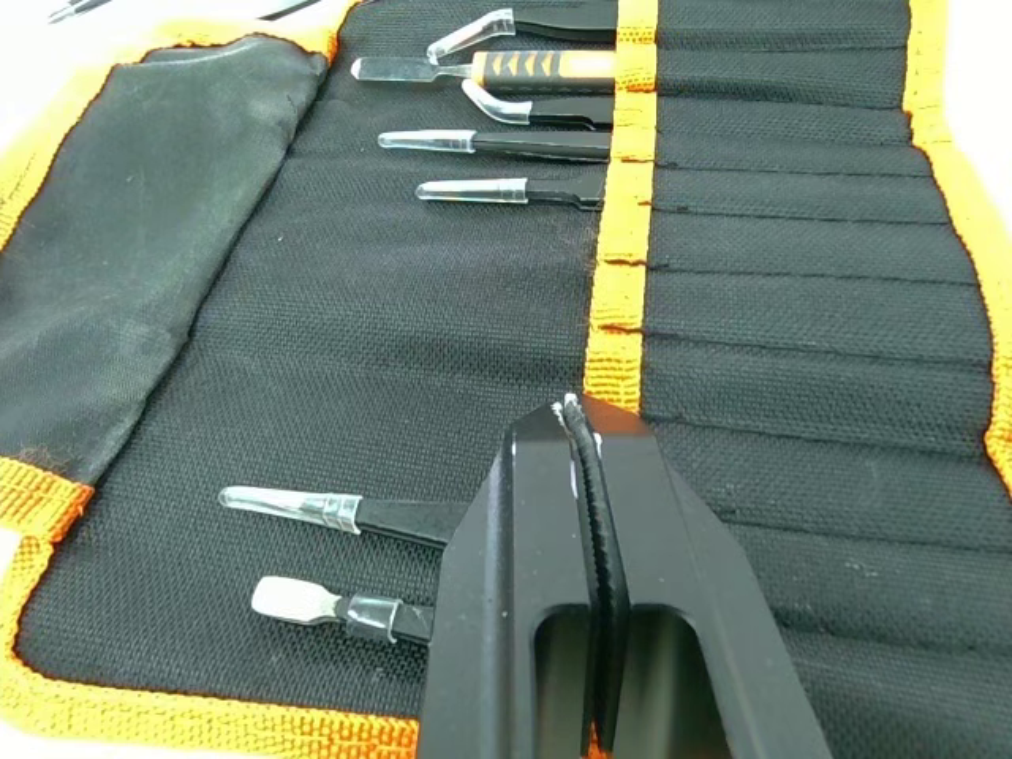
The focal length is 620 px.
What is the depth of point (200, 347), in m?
0.132
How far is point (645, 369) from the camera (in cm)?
11.6
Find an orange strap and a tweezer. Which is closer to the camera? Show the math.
Orange strap: at (978, 225), depth ~ 12.8 cm
Tweezer: at (563, 146), depth ~ 15.3 cm
Compare the depths: 12.8 < 15.3
Closer to the camera: orange strap
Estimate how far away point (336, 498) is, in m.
0.105
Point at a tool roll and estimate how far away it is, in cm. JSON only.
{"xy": [241, 307], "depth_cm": 13.4}
